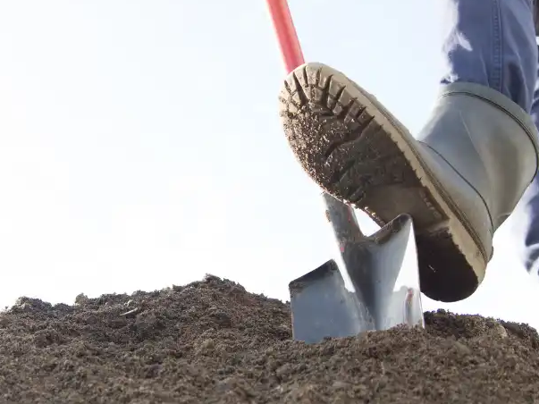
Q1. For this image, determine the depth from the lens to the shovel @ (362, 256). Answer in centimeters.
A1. 196.9 cm

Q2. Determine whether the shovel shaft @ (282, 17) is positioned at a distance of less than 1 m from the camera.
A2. no

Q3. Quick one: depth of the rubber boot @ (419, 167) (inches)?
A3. 71.6 in

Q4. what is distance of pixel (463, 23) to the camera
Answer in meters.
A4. 1.962 m

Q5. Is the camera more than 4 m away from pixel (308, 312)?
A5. no

